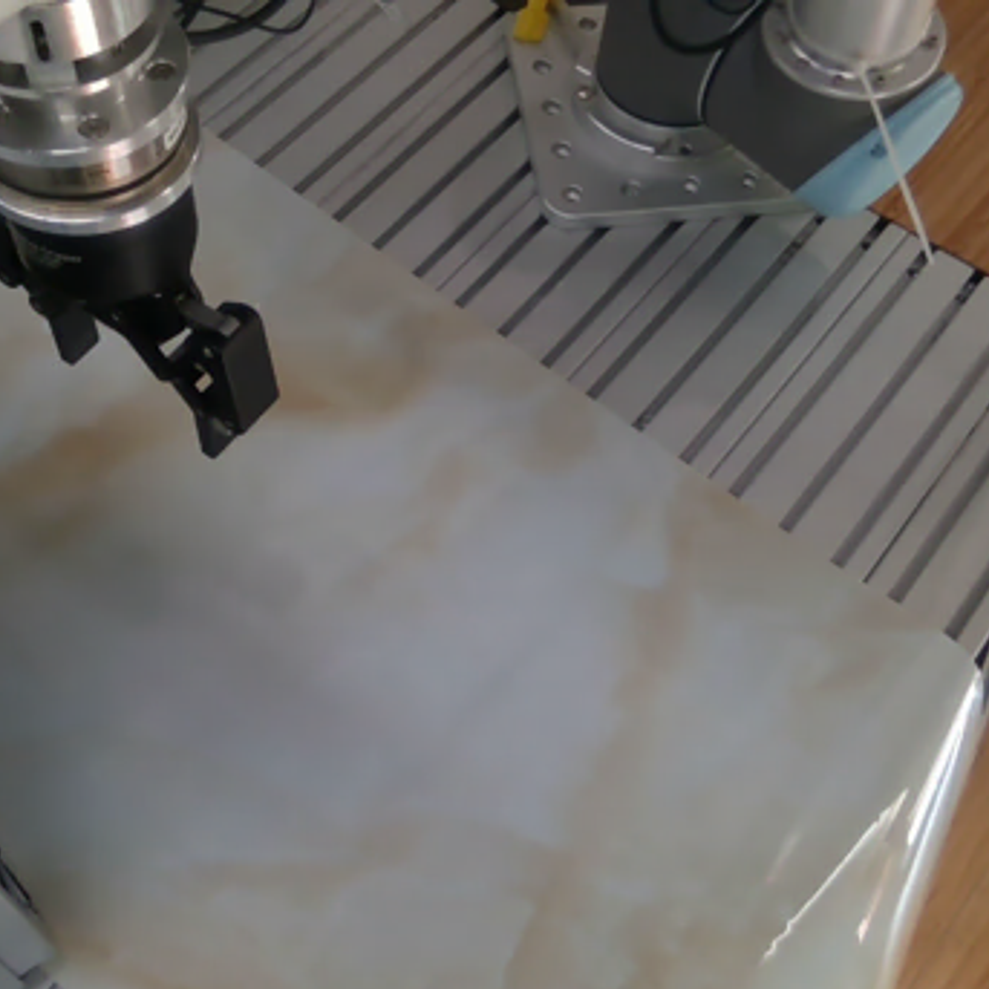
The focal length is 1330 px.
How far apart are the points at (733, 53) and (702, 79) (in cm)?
3.0
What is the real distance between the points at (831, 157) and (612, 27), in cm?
20.0
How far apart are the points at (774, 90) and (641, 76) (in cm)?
13.0
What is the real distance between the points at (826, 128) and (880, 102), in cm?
3.7
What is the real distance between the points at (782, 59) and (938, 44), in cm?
9.5
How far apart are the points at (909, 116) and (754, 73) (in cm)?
10.6
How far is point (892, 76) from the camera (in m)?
0.824
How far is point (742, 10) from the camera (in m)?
0.893
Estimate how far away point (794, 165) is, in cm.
89.4
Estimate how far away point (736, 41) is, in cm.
89.4
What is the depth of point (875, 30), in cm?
79.0
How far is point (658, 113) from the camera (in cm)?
98.8
